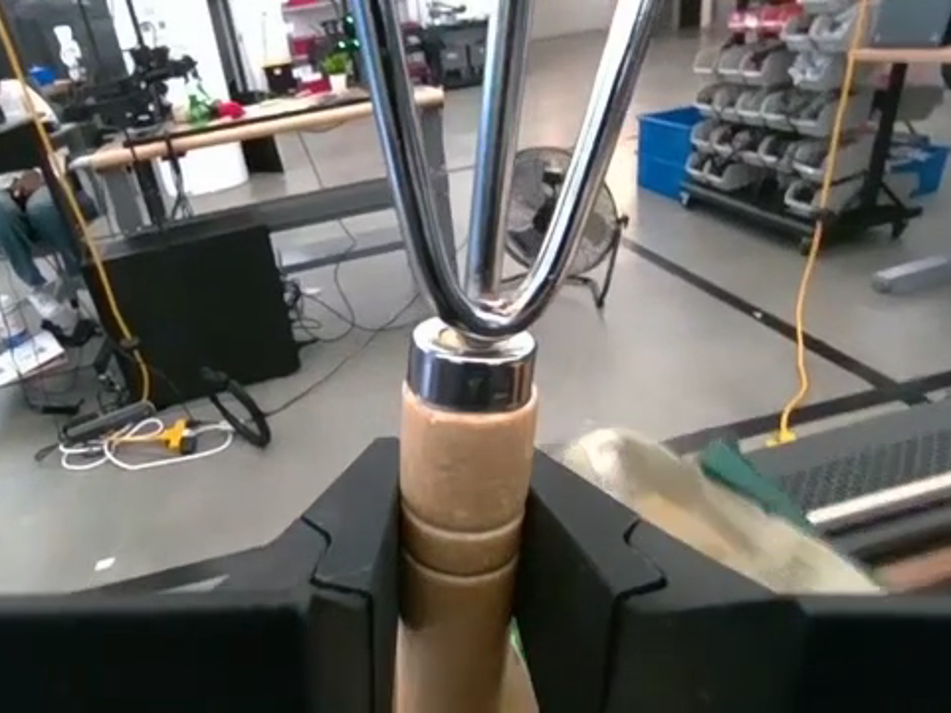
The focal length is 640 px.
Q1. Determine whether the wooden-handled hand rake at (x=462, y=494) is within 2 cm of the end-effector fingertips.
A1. No.

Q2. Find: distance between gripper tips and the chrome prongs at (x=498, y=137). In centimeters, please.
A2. 5.8

